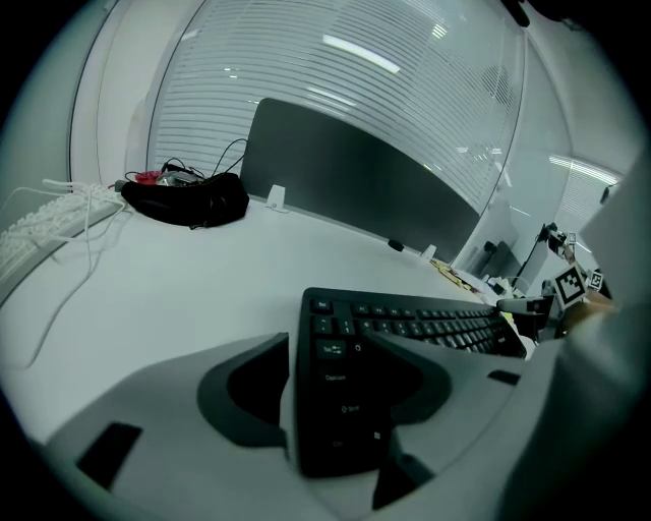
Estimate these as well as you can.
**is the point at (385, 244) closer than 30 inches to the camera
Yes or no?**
Yes

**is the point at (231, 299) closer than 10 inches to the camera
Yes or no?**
Yes

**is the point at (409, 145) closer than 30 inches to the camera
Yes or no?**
Yes

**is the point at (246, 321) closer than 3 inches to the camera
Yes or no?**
No

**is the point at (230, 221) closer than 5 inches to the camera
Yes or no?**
No

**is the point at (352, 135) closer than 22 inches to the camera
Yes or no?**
Yes

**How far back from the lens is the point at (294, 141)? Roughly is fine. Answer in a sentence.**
The point at (294, 141) sits about 11 inches away.

